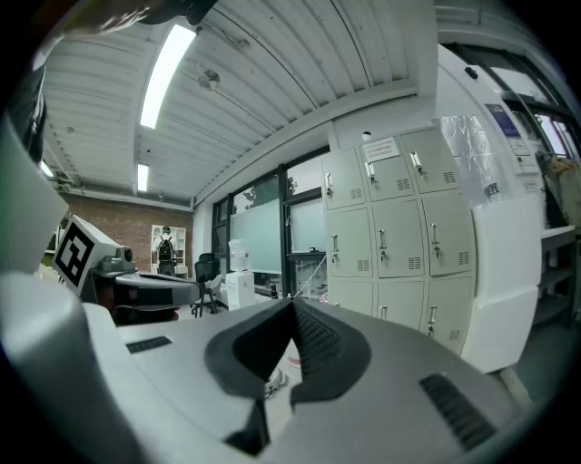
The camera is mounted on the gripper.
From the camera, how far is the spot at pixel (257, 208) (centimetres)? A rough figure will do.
260
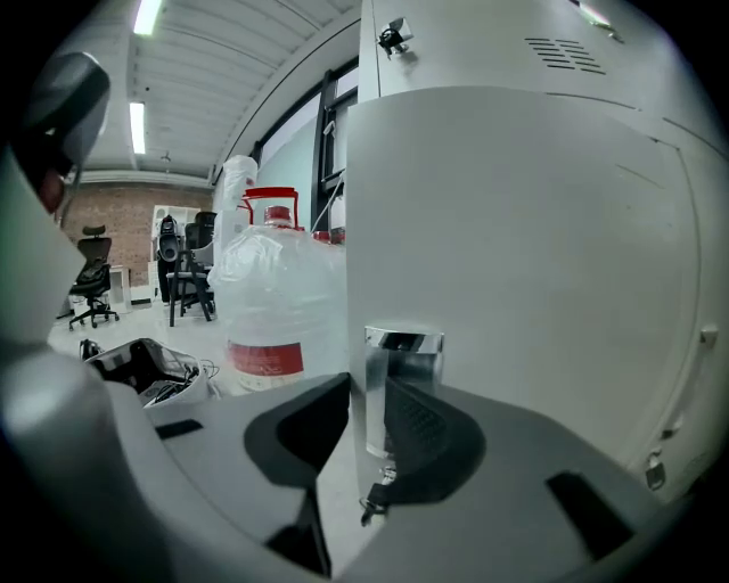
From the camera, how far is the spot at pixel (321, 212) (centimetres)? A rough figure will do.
124
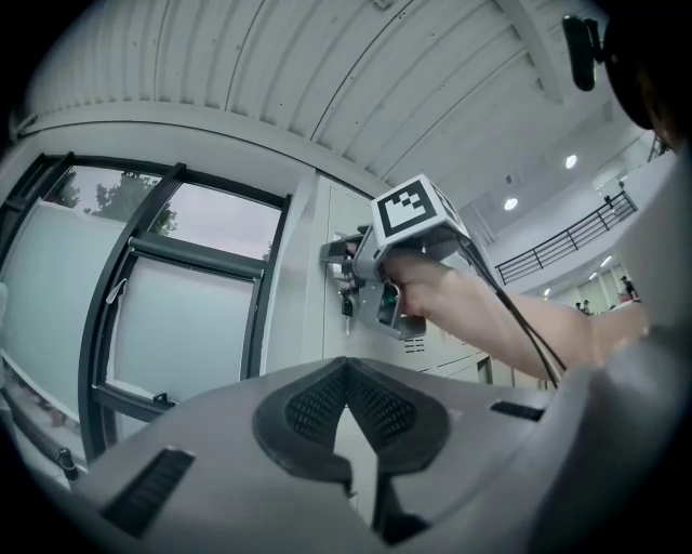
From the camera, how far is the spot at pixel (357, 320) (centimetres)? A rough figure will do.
27
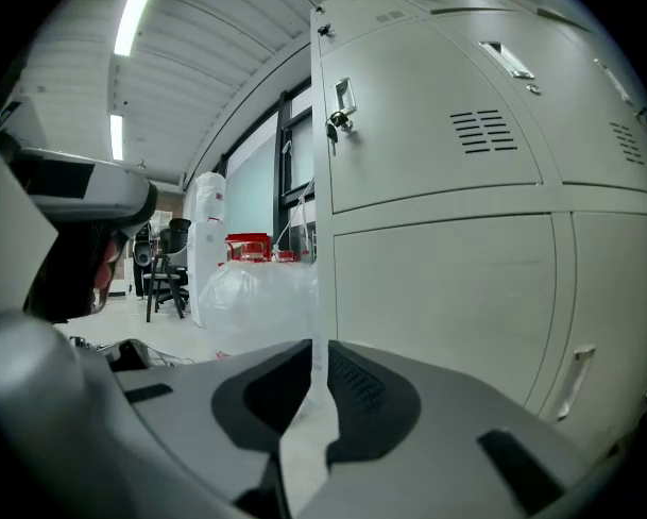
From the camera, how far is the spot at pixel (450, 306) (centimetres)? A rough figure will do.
14
